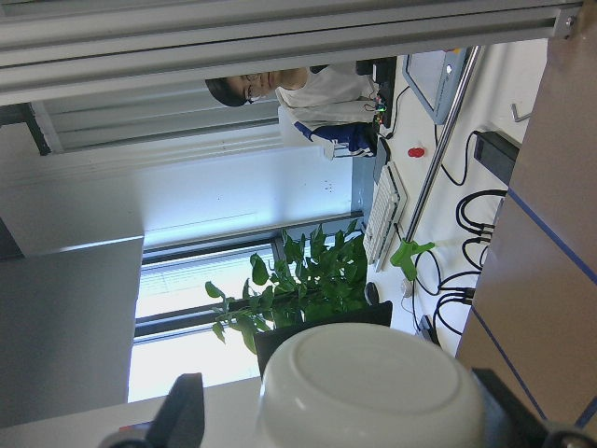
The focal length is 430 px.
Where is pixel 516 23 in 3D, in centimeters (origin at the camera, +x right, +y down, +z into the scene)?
(20.1, -18.6, 40.2)

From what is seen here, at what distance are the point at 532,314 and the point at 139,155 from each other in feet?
11.24

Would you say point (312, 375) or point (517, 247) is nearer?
point (312, 375)

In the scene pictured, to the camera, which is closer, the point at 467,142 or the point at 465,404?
the point at 465,404

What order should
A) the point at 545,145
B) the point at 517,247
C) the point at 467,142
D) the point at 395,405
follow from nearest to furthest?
the point at 395,405
the point at 545,145
the point at 517,247
the point at 467,142

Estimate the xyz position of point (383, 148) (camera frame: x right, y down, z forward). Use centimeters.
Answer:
(23.8, -21.5, 123.8)

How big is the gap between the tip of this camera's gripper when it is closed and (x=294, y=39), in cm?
30.4

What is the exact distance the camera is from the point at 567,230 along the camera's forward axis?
484 millimetres

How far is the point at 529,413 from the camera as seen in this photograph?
0.376ft

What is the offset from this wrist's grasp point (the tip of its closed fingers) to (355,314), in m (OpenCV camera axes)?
(0.112, 0.143, 0.807)

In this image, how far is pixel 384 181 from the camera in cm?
121.6

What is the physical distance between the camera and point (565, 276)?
49.8 cm

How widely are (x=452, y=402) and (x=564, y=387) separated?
51.3 cm

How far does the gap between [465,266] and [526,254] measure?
334 millimetres

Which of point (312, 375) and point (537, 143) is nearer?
point (312, 375)

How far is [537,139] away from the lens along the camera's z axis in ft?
1.65

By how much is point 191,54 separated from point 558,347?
1.742 ft

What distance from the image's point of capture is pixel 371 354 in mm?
153

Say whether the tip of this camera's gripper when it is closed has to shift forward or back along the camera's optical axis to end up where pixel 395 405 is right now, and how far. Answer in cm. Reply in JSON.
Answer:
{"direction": "back", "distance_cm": 3.1}

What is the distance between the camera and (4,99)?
1.168 feet

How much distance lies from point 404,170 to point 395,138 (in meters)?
0.09

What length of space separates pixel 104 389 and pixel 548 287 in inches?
114.24

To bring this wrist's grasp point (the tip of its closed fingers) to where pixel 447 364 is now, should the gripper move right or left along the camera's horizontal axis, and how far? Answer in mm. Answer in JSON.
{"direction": "right", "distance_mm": 37}

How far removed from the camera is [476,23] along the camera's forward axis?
1.287 feet

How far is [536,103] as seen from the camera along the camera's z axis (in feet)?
1.61

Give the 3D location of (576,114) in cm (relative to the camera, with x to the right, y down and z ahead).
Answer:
(28.1, -11.2, 44.0)

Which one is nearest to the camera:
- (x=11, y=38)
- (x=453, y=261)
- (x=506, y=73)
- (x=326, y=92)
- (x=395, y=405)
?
(x=395, y=405)
